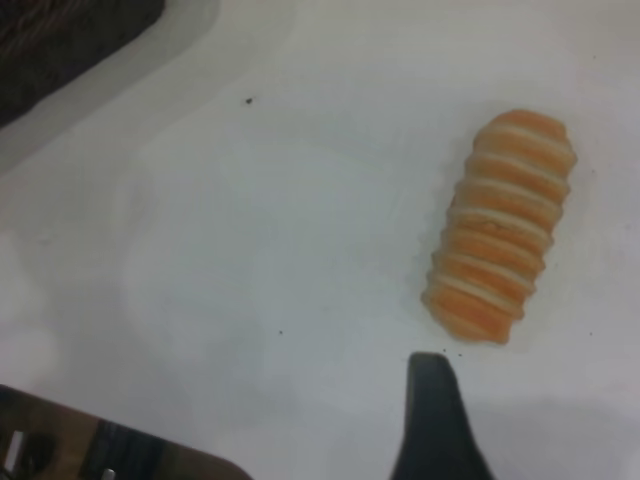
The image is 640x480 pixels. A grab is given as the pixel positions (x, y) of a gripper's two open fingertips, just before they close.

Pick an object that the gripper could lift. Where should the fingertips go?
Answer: [[431, 207], [570, 249]]

